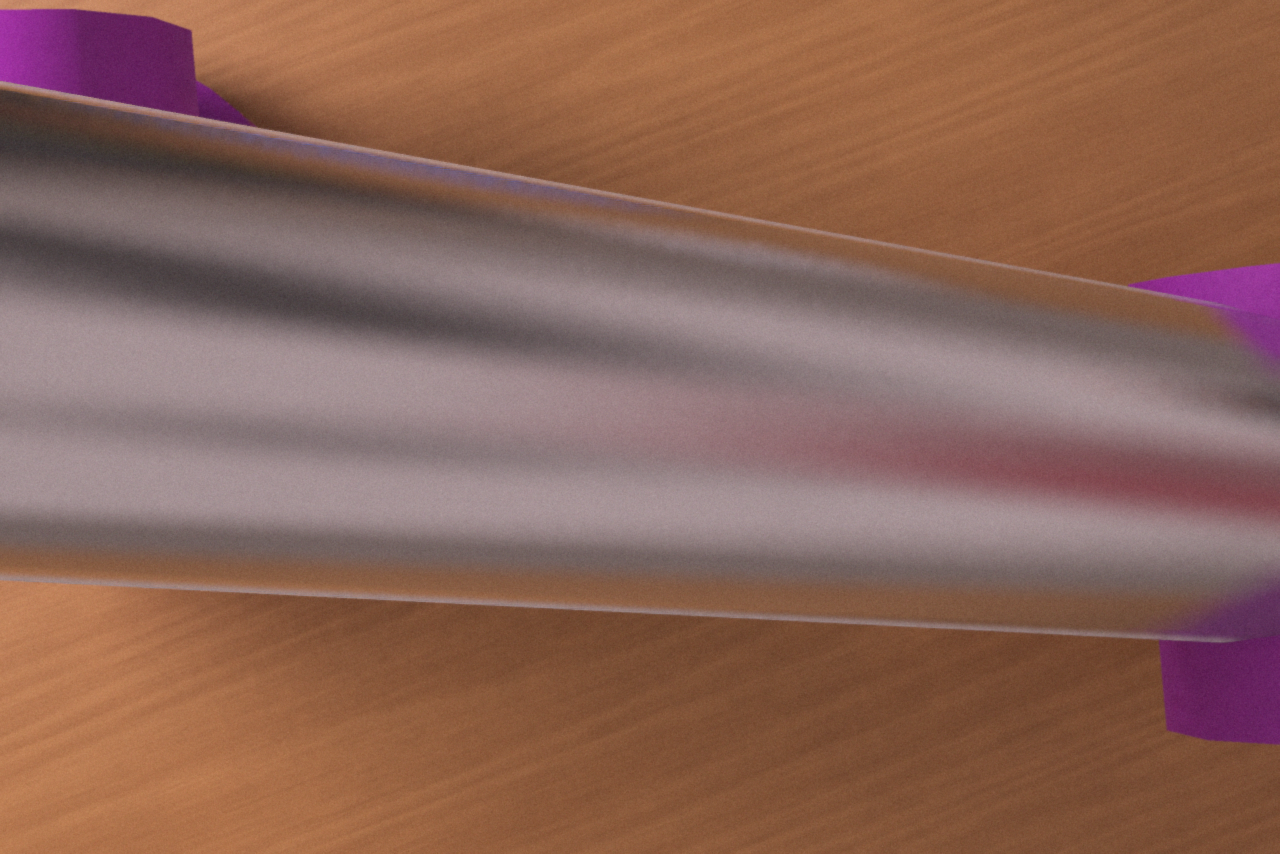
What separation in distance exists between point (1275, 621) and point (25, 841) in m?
0.324

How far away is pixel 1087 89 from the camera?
61.7 cm

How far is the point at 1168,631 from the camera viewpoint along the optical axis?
18.51 inches

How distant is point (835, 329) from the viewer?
0.389 meters

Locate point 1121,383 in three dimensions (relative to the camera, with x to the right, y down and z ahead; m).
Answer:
(0.086, -0.008, 0.429)

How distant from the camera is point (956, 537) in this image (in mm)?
408

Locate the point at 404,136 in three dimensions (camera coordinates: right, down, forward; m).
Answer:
(-0.061, -0.075, 0.617)

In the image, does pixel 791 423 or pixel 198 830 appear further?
pixel 198 830

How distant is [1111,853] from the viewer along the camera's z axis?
0.617 meters

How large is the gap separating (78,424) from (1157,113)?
379mm

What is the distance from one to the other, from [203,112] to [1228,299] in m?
0.249

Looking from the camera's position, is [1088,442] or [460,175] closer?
[460,175]

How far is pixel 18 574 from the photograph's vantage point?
33.2cm

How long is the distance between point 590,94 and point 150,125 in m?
0.296

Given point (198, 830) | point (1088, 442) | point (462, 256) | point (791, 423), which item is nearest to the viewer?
point (462, 256)

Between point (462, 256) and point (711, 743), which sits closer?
point (462, 256)

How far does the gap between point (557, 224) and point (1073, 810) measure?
31.0cm

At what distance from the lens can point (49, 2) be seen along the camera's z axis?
2.024ft

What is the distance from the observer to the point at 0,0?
0.617 meters

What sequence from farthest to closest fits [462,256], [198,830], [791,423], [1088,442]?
[198,830]
[1088,442]
[791,423]
[462,256]

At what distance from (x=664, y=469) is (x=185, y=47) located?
0.206 m

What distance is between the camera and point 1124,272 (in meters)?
0.617

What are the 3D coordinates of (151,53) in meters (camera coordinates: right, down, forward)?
(-0.103, -0.078, 0.504)
